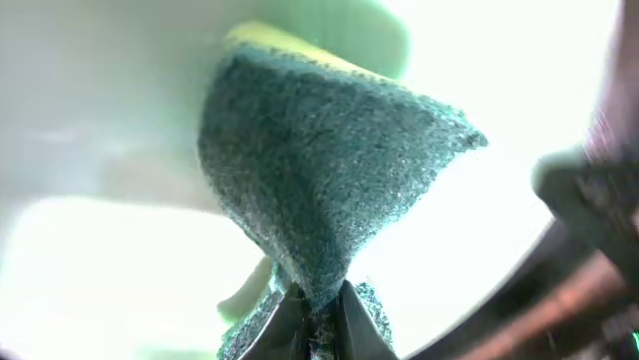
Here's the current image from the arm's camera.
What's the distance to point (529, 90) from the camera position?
It's roughly 5.5 inches from the lens.
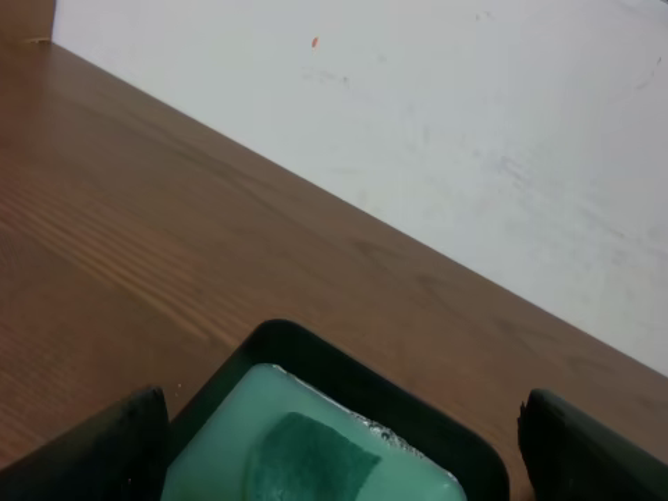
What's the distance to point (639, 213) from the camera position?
It's roughly 21.2 inches from the lens.
